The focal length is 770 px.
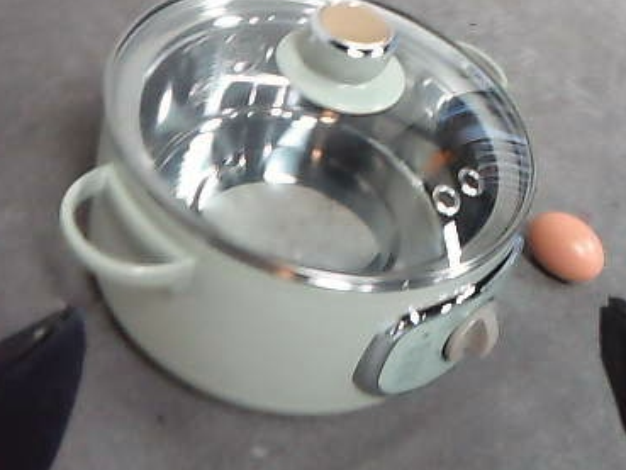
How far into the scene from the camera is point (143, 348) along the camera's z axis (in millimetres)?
436

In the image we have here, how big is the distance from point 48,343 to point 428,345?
0.286 metres

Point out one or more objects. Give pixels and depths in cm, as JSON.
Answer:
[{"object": "pot", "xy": [282, 307], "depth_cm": 35.1}]

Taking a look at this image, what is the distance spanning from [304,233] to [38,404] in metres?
0.404

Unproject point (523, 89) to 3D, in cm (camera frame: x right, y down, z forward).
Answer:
(20.0, -13.9, 71.9)

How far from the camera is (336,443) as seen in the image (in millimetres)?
446

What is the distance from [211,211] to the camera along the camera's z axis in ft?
1.640

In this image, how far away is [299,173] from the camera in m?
0.527

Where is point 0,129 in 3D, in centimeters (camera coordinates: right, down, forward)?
(-21.7, -7.4, 54.4)

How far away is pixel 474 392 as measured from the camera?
487 millimetres

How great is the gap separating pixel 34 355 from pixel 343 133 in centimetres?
39.7

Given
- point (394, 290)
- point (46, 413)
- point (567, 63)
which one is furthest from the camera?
point (567, 63)

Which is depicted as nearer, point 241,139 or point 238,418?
point 238,418

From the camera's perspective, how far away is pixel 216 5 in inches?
17.85

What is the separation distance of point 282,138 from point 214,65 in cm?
7.5

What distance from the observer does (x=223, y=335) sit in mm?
376

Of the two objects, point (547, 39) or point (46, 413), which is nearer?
point (46, 413)

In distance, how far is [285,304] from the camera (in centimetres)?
35.0
